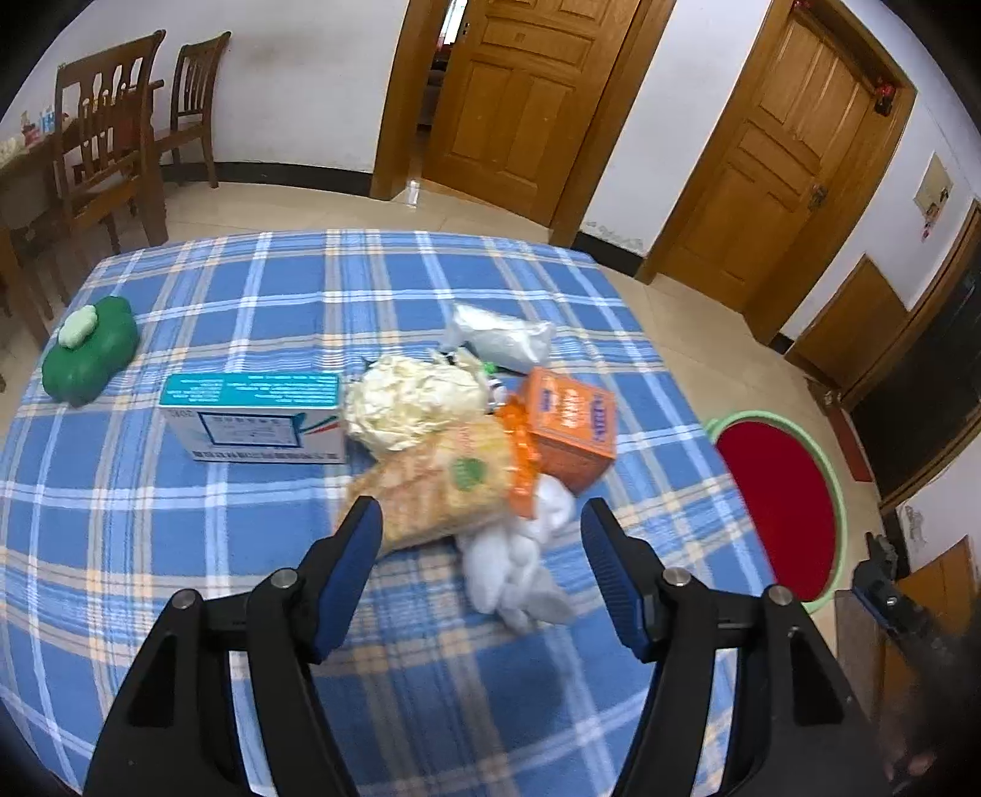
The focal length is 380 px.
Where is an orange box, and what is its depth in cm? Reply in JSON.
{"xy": [570, 416], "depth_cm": 17.9}
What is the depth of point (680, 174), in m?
1.234
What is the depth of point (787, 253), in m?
1.514
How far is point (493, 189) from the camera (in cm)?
172.4
